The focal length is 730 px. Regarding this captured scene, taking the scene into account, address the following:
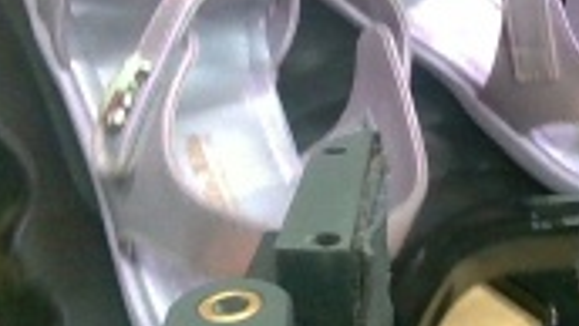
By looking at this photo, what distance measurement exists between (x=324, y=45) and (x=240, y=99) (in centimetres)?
5.4

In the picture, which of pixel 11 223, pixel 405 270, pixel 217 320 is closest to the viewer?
pixel 217 320

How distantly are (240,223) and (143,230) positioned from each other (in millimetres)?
31

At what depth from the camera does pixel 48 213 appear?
19.1 cm

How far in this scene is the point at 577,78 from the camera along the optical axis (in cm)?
20.8

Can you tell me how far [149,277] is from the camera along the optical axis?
17.0cm

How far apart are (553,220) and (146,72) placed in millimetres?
132

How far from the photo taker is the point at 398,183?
6.36 inches

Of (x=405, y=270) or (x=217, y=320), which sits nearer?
(x=217, y=320)

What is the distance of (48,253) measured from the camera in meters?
0.185

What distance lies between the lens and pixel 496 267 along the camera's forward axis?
0.214m

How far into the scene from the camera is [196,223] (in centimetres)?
13.3

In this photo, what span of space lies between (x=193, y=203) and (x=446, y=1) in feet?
0.536

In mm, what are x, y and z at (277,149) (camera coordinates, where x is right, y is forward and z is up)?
(-2, 202, 3)

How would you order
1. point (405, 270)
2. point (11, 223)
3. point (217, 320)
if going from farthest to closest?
point (405, 270) → point (11, 223) → point (217, 320)

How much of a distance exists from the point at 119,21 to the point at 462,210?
0.364ft

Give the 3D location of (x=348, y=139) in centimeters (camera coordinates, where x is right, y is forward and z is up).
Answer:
(1.0, 11.4, 0.4)

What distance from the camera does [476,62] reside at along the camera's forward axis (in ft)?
0.797

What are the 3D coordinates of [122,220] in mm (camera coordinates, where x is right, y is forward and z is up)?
(-33, 158, -12)

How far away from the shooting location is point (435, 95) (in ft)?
0.828

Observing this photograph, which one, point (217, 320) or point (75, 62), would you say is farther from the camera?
point (75, 62)

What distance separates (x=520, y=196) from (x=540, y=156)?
0.017 metres
